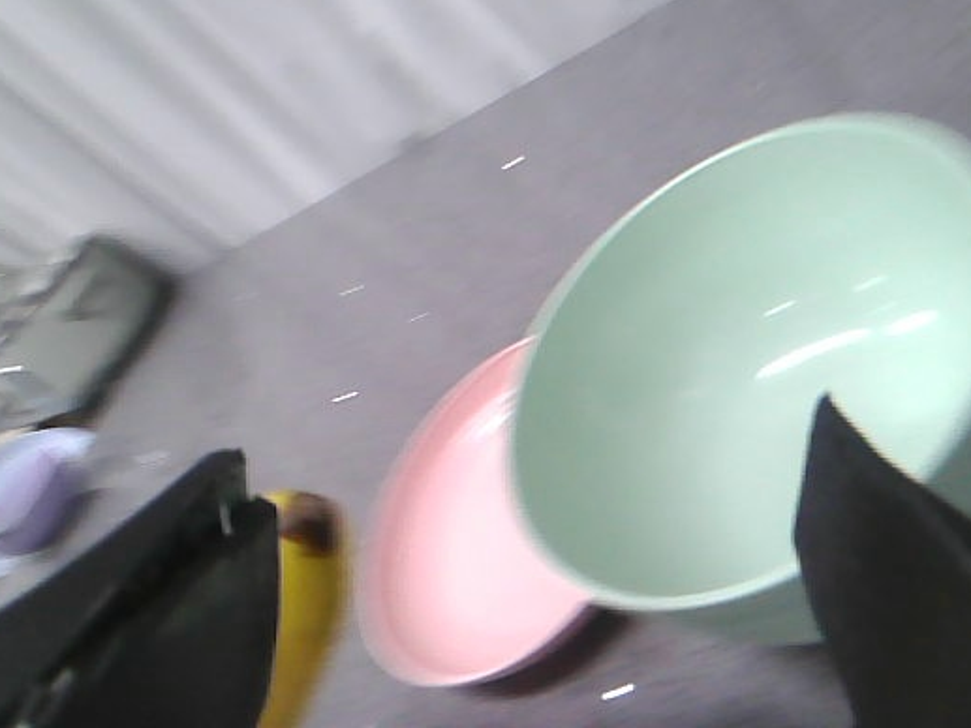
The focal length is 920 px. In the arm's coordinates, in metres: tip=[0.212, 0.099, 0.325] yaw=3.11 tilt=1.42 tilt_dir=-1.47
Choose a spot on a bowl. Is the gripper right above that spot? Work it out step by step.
Bowl: at (844, 254)
Where the gripper would land: below the picture
Error right in the picture ≈ 0.023 m
Error up in the picture ≈ 0.240 m
Picture right, in the arm's axes = (cos(yaw), sin(yaw)) = (cos(3.11), sin(3.11)) = (-1.000, 0.032)
Picture up, in the arm's axes = (-sin(yaw), cos(yaw)) = (-0.032, -1.000)
Move = error right * picture right + error up * picture up = 0.023 * (-1.000, 0.032) + 0.240 * (-0.032, -1.000) = (-0.031, -0.239) m
Target = tip + move = (0.212, 0.099) + (-0.031, -0.239) = (0.181, -0.140) m
Distance to move = sqrt((-0.031)^2 + (-0.239)^2) = 0.241 m
Lined up (within 0.02 m)? 0.241 >= 0.02, so no
